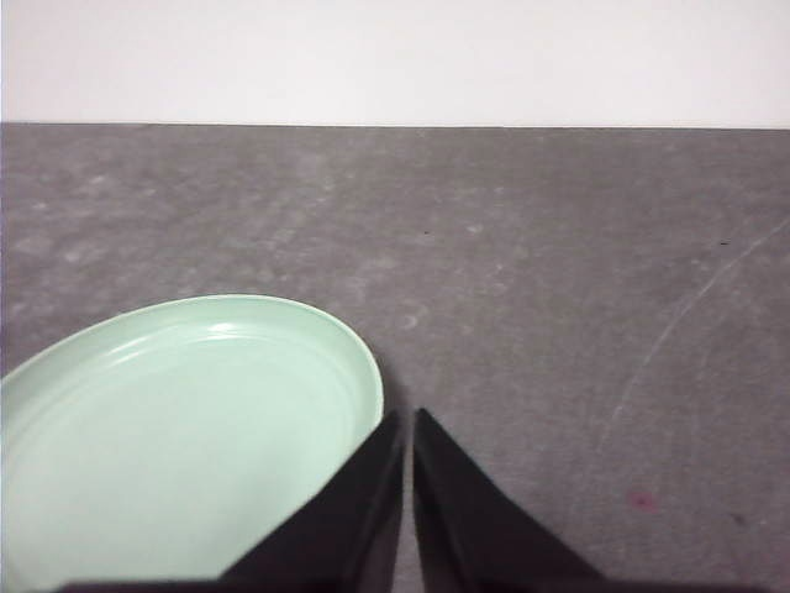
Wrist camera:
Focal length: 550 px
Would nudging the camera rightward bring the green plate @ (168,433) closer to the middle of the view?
no
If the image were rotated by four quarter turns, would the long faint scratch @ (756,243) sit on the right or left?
right
